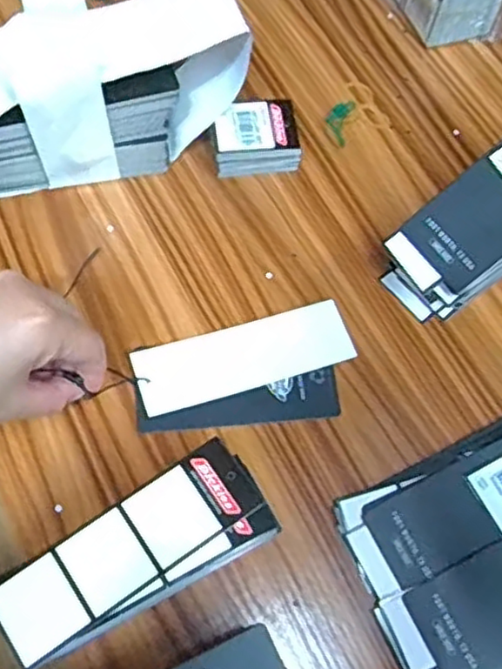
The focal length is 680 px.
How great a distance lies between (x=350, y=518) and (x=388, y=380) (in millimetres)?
81

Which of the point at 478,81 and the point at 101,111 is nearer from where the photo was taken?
the point at 101,111

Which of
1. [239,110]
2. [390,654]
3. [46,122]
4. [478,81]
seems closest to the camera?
[390,654]

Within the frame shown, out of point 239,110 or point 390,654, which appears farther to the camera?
point 239,110

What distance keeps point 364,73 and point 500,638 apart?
357 millimetres

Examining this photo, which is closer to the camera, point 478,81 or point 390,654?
point 390,654

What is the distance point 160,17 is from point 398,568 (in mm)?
309

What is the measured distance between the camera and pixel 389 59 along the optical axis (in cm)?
47.9

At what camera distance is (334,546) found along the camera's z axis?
1.119 feet

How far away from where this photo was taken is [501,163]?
0.367 metres

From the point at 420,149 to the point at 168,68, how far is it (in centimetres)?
17.6

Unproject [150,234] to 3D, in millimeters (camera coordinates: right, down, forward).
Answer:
(-61, -60, 410)

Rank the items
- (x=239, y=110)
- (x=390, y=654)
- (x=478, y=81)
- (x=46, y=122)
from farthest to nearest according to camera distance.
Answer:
(x=478, y=81) > (x=239, y=110) > (x=46, y=122) > (x=390, y=654)

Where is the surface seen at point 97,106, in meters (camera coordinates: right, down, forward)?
(-0.082, -0.121, 0.365)

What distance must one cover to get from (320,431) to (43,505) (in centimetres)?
14.8

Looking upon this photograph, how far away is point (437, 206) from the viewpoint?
0.374 meters

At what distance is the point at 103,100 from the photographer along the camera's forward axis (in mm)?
364

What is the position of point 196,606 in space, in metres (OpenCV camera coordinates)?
(-0.026, 0.131, 0.325)

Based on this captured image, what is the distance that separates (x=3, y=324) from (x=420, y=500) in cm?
21.7

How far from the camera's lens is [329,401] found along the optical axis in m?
0.371

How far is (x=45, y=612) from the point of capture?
12.97 inches

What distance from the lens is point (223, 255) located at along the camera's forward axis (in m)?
0.407

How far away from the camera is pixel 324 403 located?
371mm
